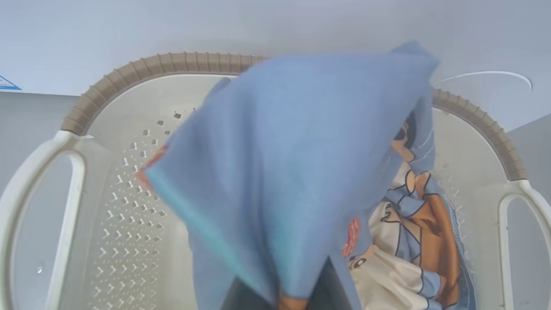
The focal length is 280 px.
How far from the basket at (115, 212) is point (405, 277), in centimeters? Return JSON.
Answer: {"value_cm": 21}
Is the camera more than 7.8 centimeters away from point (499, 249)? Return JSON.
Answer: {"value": true}
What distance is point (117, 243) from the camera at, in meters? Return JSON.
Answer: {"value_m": 0.20}
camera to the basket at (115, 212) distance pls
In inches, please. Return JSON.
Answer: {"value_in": 8}
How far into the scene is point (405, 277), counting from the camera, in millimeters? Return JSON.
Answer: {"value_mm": 184}
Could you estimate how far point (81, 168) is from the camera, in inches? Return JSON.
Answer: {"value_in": 7}
